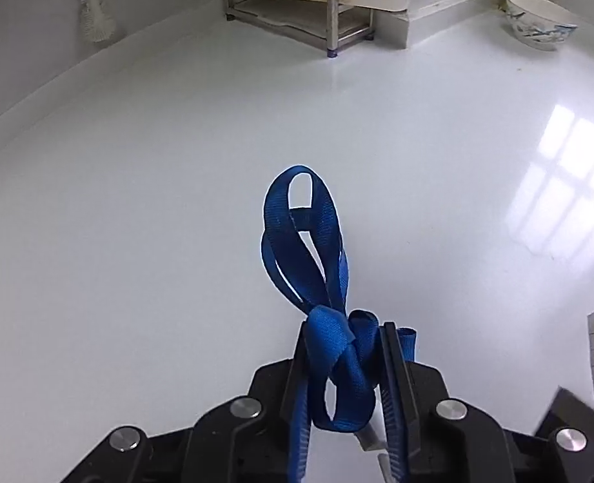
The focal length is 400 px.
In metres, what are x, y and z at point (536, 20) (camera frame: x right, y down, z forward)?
(0.313, -0.301, 0.400)

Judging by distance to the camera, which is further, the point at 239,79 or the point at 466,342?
the point at 239,79

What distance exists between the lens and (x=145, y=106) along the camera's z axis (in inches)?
15.75

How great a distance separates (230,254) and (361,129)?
0.544ft

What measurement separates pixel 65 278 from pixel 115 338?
0.075 m

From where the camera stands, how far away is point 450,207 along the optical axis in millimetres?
284

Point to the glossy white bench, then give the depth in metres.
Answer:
(154,222), 0.298 metres

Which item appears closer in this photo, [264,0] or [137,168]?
[137,168]

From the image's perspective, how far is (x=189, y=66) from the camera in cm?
44.3

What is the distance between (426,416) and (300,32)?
471 mm

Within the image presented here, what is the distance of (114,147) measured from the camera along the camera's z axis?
0.361 meters

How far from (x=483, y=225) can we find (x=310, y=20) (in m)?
0.338

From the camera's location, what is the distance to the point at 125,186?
326 millimetres

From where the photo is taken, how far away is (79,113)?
1.347ft

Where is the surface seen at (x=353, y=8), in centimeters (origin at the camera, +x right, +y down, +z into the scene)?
(6.3, -29.2, 43.1)

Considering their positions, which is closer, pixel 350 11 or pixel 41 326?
pixel 41 326

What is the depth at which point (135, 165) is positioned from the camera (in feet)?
1.117

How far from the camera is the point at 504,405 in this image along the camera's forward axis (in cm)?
19.4
